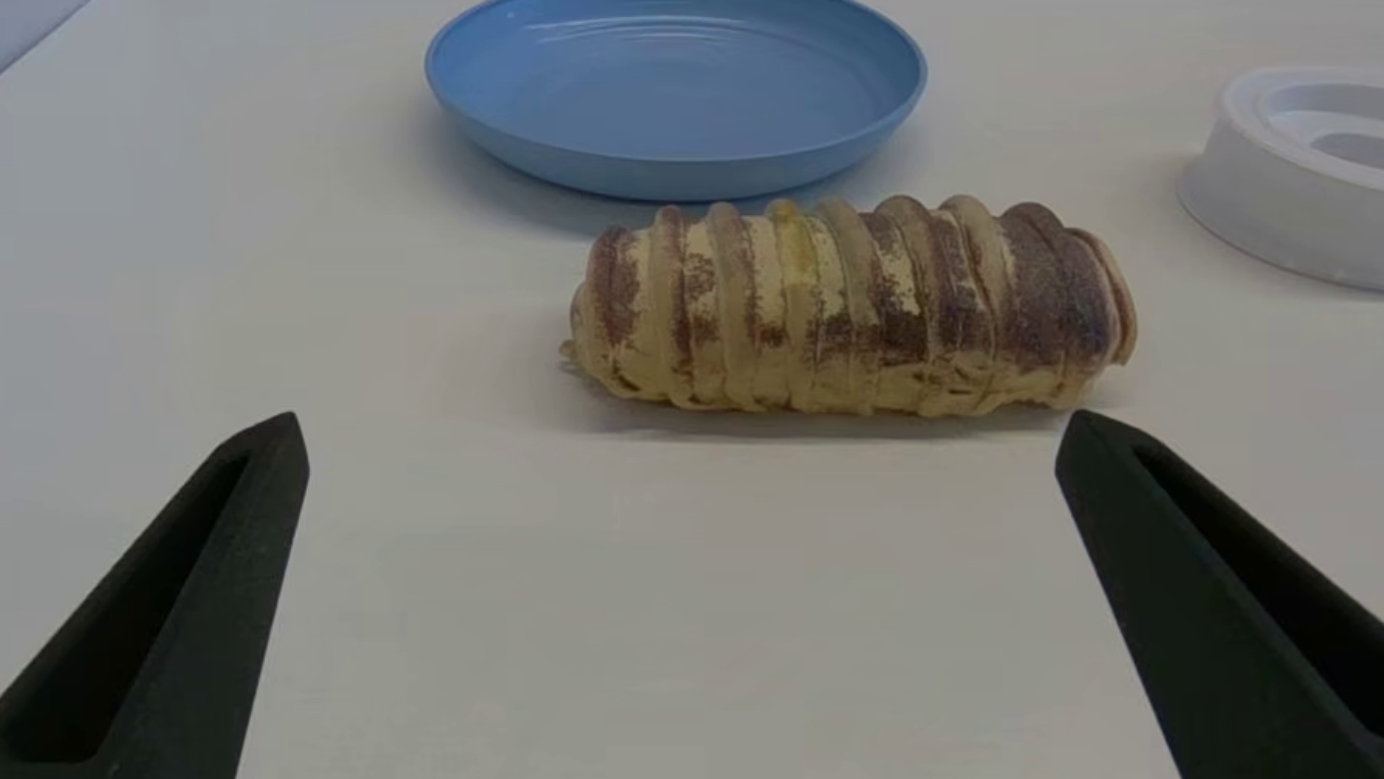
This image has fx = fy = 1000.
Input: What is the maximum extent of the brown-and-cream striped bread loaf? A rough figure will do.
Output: 149mm
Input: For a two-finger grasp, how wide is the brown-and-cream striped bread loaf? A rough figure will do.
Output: 58mm
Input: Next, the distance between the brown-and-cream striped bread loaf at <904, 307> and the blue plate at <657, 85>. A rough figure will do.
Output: 233mm
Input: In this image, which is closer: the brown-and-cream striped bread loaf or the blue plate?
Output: The brown-and-cream striped bread loaf
